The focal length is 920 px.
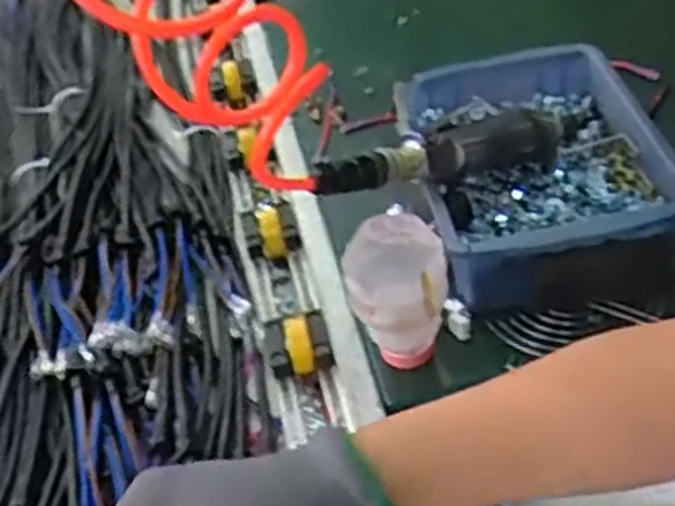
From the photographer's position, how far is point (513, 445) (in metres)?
0.418

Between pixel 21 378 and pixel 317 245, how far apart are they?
27.6 cm

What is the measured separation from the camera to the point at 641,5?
1041 mm

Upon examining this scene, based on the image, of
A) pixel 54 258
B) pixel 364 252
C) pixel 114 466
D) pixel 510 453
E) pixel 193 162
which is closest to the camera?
pixel 510 453

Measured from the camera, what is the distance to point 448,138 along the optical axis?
0.686 m

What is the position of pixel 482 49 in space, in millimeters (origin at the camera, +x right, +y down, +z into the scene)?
(183, -257, 1168)

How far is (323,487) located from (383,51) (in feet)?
2.656

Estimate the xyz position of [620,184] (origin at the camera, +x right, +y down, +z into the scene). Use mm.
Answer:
(223, -54, 727)

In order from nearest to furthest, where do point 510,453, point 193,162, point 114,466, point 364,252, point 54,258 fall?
point 510,453, point 364,252, point 114,466, point 54,258, point 193,162

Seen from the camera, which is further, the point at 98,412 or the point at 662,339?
the point at 98,412

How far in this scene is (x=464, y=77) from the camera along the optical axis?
0.813m

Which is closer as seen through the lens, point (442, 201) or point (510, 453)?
point (510, 453)

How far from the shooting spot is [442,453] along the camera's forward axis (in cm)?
42.4

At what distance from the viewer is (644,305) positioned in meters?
0.682

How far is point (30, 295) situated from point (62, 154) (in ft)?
0.763

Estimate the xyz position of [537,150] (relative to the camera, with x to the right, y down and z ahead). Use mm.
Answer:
(159, -82, 732)

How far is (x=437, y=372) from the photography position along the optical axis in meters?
0.669

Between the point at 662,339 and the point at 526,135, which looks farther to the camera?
the point at 526,135

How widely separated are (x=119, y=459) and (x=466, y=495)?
36.9cm

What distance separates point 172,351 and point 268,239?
145mm

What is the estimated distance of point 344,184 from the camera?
63.1 cm

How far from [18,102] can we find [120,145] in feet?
0.633

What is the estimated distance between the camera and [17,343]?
0.805 m
